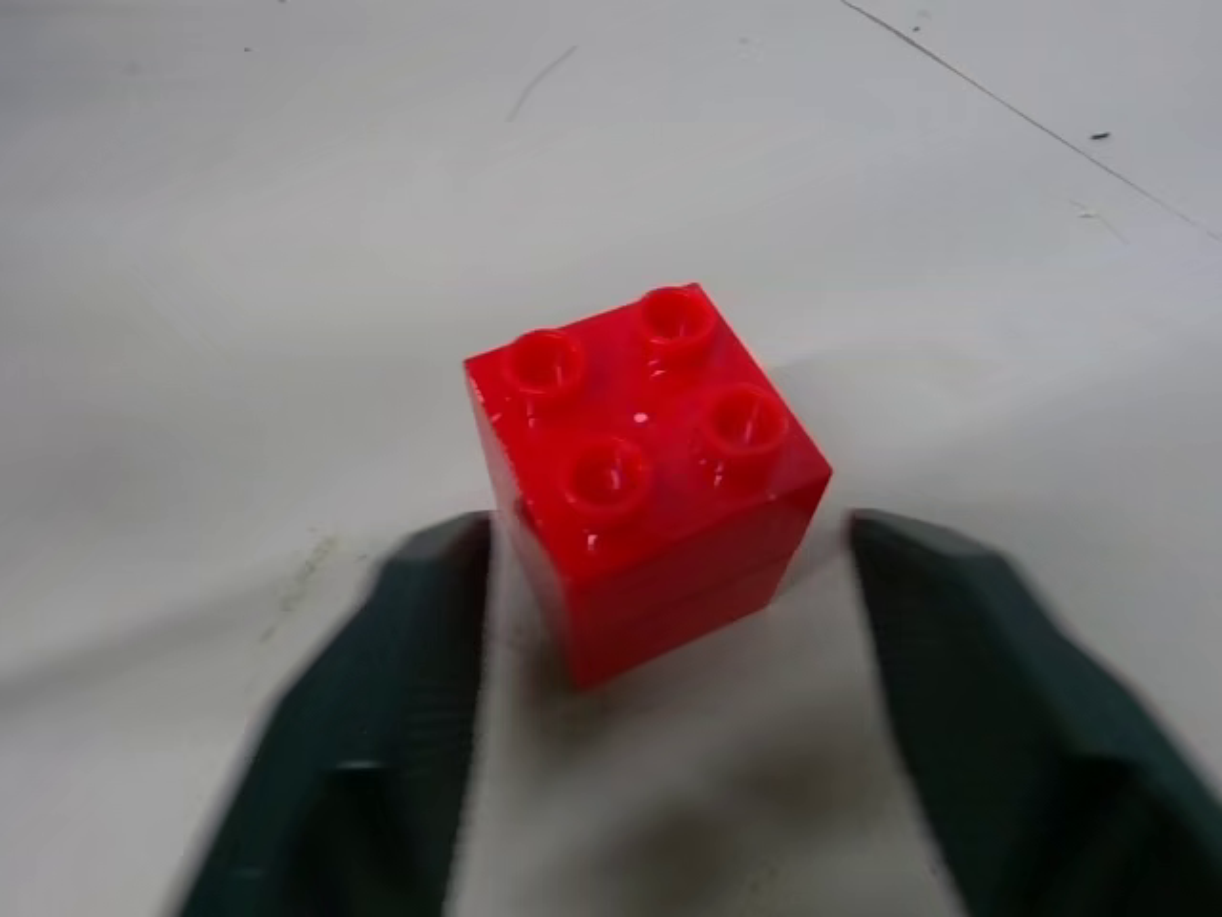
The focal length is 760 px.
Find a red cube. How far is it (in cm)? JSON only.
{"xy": [648, 474], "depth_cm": 7.8}
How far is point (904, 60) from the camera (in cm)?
18.6
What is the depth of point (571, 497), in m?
0.077
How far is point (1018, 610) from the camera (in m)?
0.072
